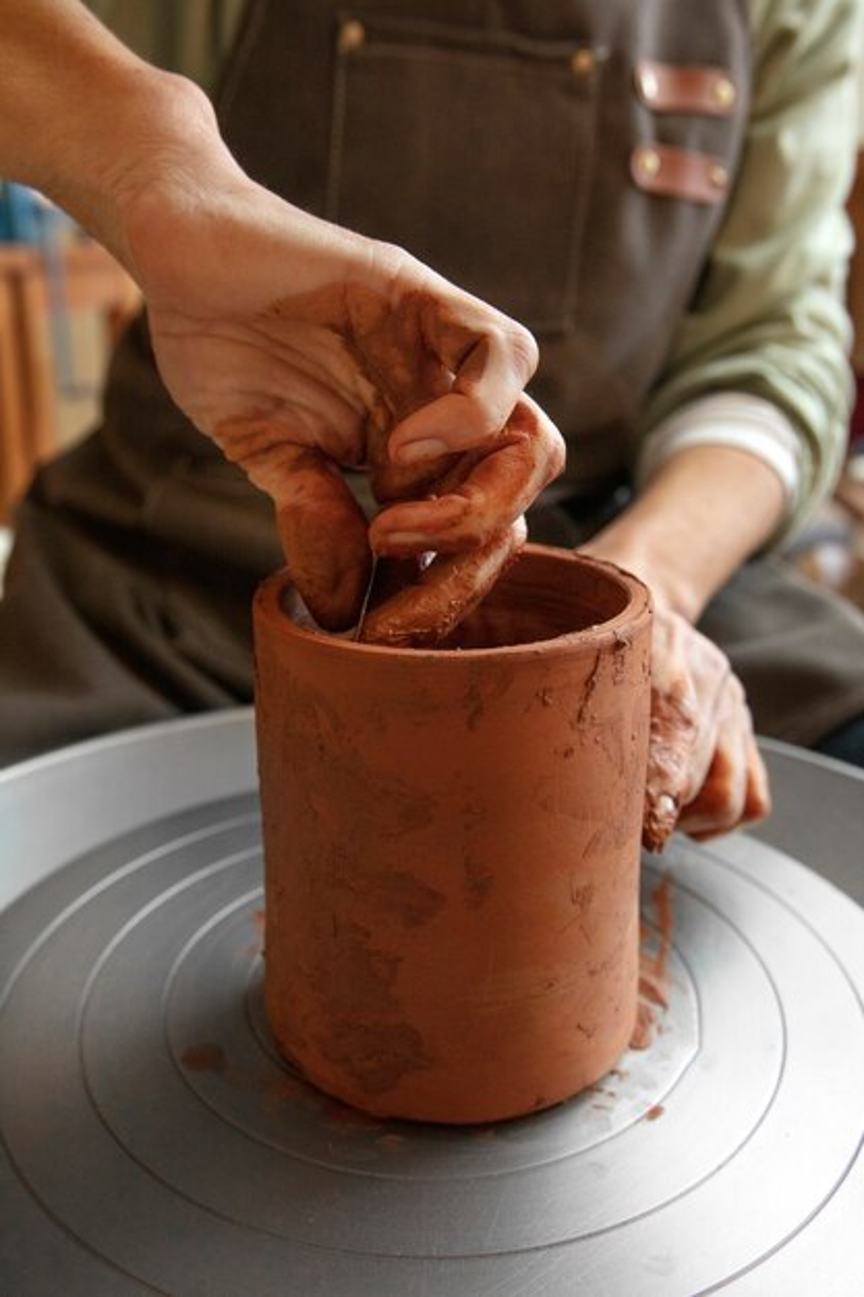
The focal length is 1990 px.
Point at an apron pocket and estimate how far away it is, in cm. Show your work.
Location: (467, 154)
Edge pixels: (355, 13), (574, 295)
Size in pixels = √((574 − 355)² + (295 − 13)²) = 357 px
Actual size ≈ 14.7 cm
Depth = focal length × actual size ÷ size in pixels = 1990 × 14.7 ÷ 357 = 81.9 cm
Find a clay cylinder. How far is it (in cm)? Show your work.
Location: (458, 844)
Edge pixels: (421, 1117), (529, 545)
Size in pixels = √((529 − 421)² + (1117 − 545)²) = 582 px
Actual size ≈ 15.8 cm
Depth = focal length × actual size ÷ size in pixels = 1990 × 15.8 ÷ 582 = 54.0 cm
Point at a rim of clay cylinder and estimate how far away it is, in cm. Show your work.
Location: (496, 651)
Edge pixels: (264, 614), (649, 606)
Size in pixels = √((649 − 264)² + (614 − 606)²) = 385 px
Actual size ≈ 10.7 cm
Depth = focal length × actual size ÷ size in pixels = 1990 × 10.7 ÷ 385 = 55.3 cm
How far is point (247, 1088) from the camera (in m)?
0.561
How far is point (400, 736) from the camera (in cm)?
52.0
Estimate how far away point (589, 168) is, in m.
0.839
